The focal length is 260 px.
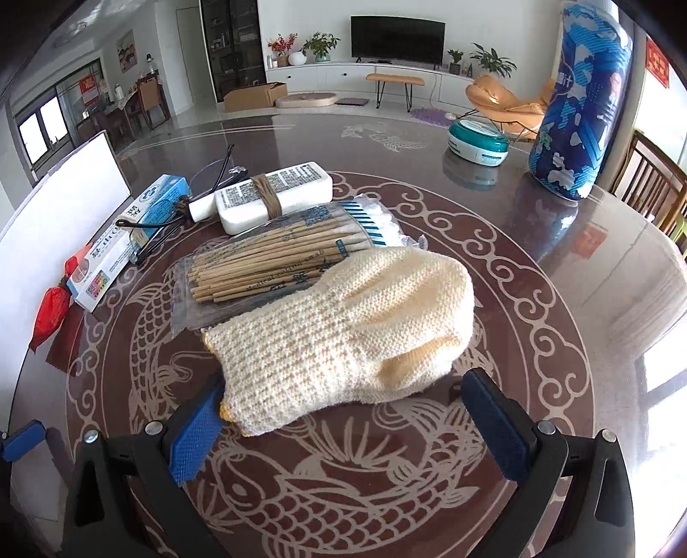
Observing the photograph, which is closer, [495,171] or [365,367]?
[365,367]

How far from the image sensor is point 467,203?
7.63 inches

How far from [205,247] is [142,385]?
10.5 cm

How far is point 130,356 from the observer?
120 millimetres

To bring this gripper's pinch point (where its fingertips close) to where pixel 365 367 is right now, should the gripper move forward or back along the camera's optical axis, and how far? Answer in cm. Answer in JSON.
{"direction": "back", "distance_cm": 4.1}

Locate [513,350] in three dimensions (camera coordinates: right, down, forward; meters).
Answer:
(0.090, 0.030, 0.121)

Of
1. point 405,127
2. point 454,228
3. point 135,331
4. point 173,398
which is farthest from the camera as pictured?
point 405,127

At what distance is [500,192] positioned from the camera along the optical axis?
20.8cm

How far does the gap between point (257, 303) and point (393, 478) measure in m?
0.108

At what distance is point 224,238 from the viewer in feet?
0.573

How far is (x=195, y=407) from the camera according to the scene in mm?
76

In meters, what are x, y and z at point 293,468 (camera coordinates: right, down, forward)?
(-0.023, 0.073, 0.093)

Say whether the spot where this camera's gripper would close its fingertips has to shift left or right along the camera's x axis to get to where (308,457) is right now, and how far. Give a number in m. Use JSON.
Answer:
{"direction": "left", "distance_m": 0.018}

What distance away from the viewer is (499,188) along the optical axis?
0.213 meters

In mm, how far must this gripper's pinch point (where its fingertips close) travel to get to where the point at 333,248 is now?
61

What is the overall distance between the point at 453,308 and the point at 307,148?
0.250m

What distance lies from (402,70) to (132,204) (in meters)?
2.576

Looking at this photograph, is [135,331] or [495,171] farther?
[495,171]

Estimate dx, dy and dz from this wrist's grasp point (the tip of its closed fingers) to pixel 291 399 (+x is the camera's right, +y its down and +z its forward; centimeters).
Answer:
(-2.1, 0.0, -4.2)

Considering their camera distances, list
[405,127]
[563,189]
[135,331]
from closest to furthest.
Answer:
[135,331]
[563,189]
[405,127]

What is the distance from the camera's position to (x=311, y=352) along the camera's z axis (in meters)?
0.086

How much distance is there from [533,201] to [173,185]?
0.339 m

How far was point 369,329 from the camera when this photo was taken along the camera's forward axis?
0.087 metres

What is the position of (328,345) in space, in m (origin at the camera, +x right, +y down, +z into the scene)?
(-0.007, 0.017, 0.087)

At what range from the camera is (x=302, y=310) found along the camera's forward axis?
9.4 centimetres

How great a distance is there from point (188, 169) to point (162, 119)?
444.6 centimetres

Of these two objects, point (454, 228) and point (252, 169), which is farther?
point (252, 169)
